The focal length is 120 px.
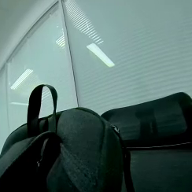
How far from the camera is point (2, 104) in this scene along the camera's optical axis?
60.39 inches

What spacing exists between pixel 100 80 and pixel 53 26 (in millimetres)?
836

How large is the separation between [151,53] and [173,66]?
12.3 centimetres

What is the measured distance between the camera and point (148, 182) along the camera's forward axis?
0.302 meters

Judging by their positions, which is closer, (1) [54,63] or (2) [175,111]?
(2) [175,111]

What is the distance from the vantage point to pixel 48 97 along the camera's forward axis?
3.088 feet

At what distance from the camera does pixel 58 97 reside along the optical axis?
0.875 m

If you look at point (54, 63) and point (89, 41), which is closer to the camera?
point (89, 41)

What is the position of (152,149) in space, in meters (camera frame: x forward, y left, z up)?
(0.345, -0.186, -0.158)

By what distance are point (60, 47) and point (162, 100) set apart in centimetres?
87.6

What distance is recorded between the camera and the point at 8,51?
167.0 centimetres

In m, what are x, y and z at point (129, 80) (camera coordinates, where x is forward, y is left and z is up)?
(0.642, -0.171, 0.086)

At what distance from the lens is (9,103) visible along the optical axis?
1.391 metres

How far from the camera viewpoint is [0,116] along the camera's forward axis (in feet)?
5.047

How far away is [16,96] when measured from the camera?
129.0 centimetres

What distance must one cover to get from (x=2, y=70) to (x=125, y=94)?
207.1 centimetres

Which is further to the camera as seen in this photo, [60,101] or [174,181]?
[60,101]
